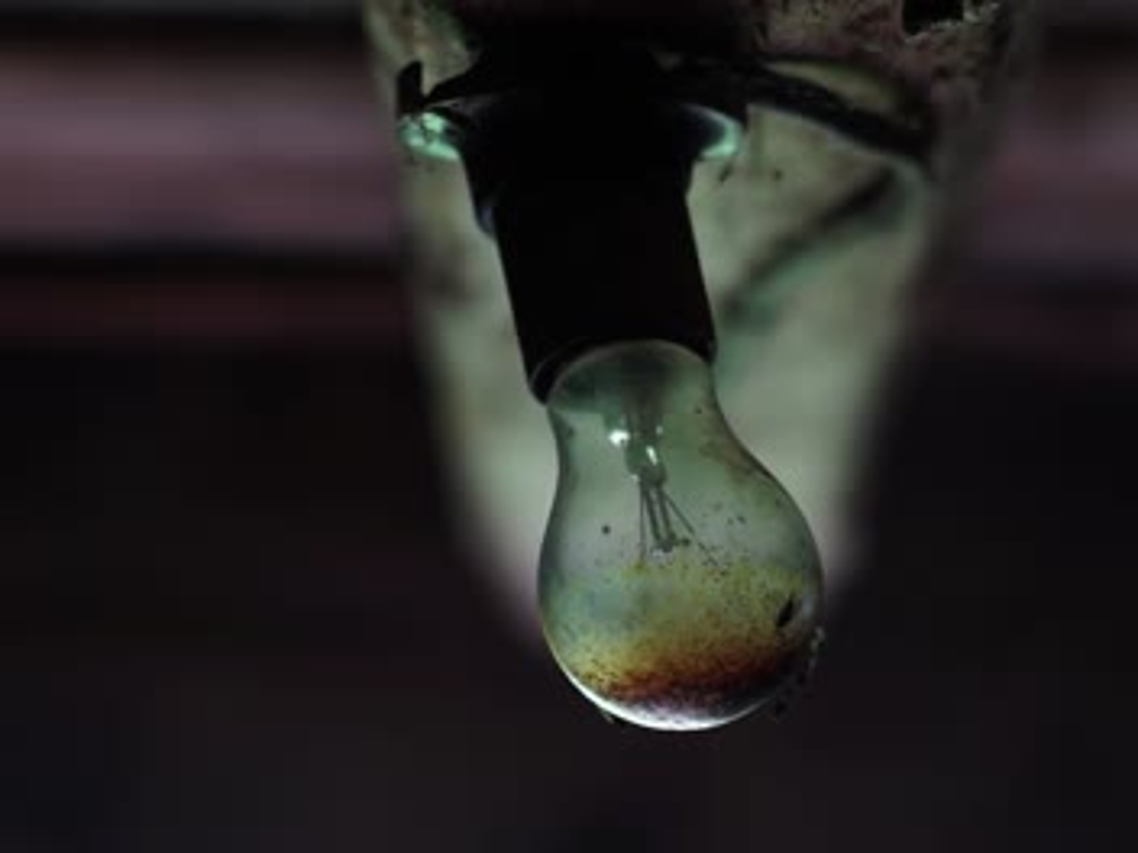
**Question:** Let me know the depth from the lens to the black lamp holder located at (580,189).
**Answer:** 700mm, roughly.

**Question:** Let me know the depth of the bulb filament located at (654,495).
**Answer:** 681mm, roughly.

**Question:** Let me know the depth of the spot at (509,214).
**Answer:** 707mm, roughly.

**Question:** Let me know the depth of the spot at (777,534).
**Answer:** 661mm, roughly.

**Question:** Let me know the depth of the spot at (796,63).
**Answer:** 720mm, roughly.

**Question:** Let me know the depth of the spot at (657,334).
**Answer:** 690mm, roughly.

